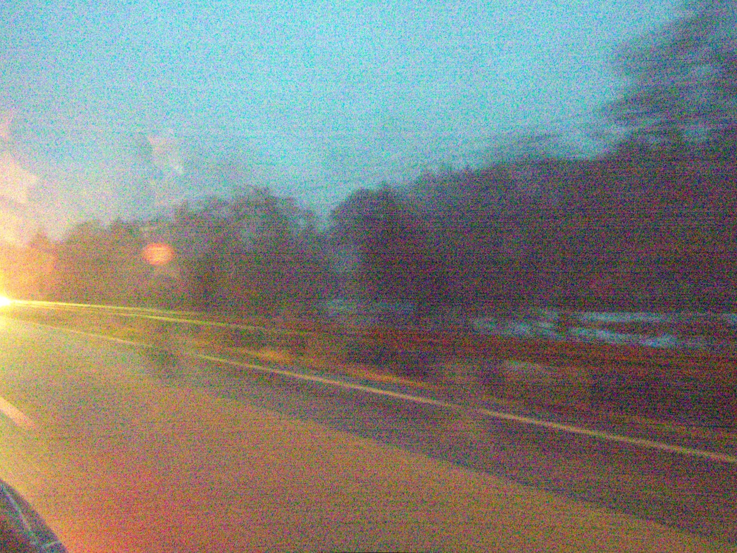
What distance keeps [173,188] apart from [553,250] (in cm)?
2391

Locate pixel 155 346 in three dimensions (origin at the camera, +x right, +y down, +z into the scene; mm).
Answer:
(-4957, 1580, 10840)

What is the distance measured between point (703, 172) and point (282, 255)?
40366 millimetres

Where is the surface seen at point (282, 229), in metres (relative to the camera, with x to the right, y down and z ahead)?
(-11.41, -6.14, 61.50)

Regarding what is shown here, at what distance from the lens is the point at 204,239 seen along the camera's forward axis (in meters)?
55.0

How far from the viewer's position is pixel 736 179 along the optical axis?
18.5m

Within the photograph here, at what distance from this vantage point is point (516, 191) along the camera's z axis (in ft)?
92.7

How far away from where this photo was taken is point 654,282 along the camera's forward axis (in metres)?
24.0

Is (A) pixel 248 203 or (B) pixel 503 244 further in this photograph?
(A) pixel 248 203

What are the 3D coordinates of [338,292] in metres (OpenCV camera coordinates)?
(-2.35, 1.20, 36.36)

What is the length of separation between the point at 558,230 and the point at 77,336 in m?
23.5

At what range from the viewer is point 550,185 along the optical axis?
83.2 feet

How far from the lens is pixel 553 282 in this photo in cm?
2885

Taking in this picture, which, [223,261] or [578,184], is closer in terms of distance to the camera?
[578,184]

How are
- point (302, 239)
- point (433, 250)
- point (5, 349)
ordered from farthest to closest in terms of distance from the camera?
point (302, 239), point (433, 250), point (5, 349)

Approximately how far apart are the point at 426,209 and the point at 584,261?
13.3 m

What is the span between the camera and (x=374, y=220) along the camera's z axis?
3425cm

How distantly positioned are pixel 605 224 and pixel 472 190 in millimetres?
8125

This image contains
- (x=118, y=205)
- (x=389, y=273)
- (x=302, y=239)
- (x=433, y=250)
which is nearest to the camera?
(x=118, y=205)

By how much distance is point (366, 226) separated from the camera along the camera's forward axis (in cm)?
3463

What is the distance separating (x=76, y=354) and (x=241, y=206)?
4226 centimetres

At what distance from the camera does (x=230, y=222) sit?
5067 cm

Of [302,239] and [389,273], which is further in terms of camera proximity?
[302,239]
